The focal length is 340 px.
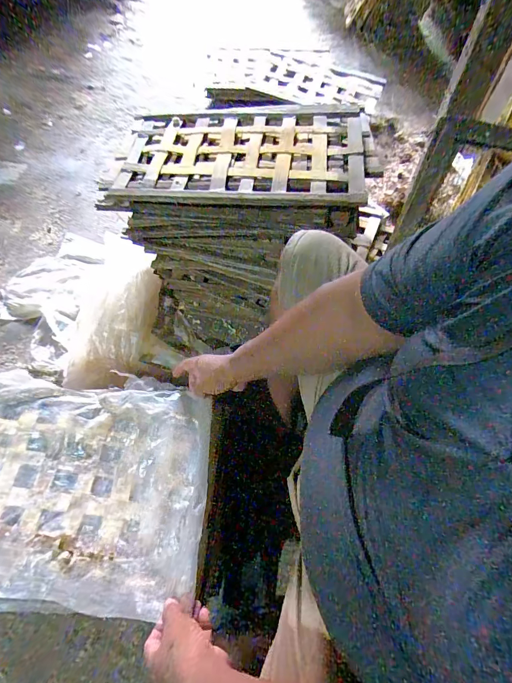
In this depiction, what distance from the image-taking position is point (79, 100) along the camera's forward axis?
1.49 metres

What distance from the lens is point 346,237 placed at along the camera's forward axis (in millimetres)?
1001

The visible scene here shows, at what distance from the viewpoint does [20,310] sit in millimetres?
1050

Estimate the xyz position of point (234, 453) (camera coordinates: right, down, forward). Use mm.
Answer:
(-37, 188, 584)

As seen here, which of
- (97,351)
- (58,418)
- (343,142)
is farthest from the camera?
(97,351)

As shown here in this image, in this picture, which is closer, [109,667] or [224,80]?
[109,667]

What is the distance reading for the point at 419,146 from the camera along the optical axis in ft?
4.62

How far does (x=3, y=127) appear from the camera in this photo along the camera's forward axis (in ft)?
4.31

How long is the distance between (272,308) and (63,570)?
2.412 feet

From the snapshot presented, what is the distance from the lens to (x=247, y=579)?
0.51 metres

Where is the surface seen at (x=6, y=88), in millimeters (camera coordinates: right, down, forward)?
(-1008, -1024, 1350)

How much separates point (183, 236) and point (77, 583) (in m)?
0.73

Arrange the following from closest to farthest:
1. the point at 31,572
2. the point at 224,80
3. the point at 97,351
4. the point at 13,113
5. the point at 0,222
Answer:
the point at 31,572
the point at 97,351
the point at 0,222
the point at 13,113
the point at 224,80

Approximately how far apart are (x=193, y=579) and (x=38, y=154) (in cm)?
158.9

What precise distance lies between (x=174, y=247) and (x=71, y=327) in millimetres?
419

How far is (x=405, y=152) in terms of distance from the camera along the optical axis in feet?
4.63

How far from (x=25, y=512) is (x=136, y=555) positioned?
0.22 metres

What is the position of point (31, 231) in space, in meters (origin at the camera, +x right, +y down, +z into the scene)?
(-0.781, -0.382, 1.175)

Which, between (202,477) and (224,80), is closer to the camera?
(202,477)

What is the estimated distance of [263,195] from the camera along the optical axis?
688 millimetres

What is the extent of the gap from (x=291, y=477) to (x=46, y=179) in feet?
4.76

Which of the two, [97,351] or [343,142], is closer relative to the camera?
[343,142]

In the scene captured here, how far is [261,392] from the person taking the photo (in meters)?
0.57
